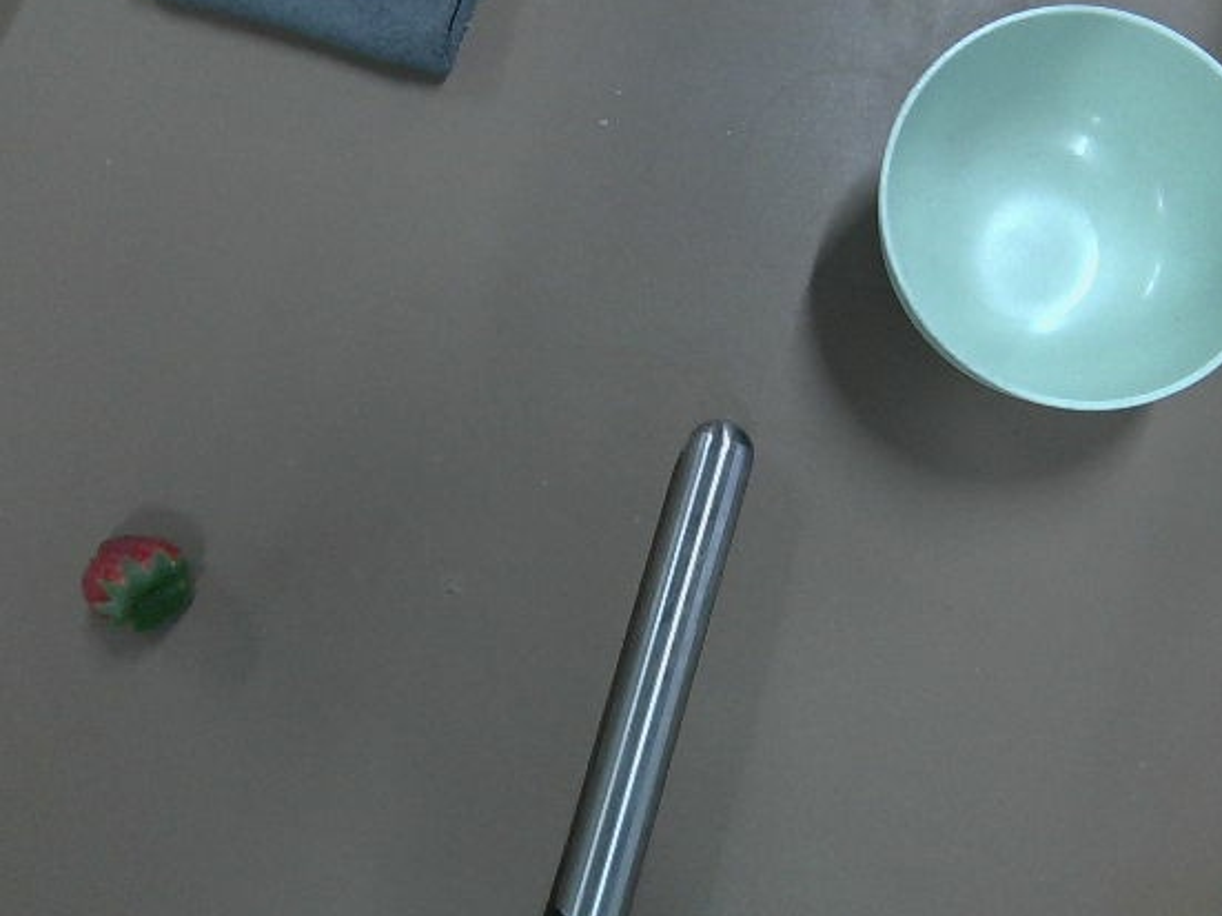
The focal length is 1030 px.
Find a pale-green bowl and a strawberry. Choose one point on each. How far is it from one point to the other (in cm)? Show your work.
Pale-green bowl: at (1081, 198), depth ≈ 37.5 cm
Strawberry: at (136, 579), depth ≈ 33.4 cm
Offset across the image ≈ 35.0 cm
Depth offset = 37.5 − 33.4 = 4.1 cm
Straight-line distance = √(offset across the image² + depth offset²) = √(35.0² + 4.1²) = 35.2 cm
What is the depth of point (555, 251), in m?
0.378
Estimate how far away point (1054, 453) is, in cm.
37.8
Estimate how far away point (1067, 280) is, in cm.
37.5
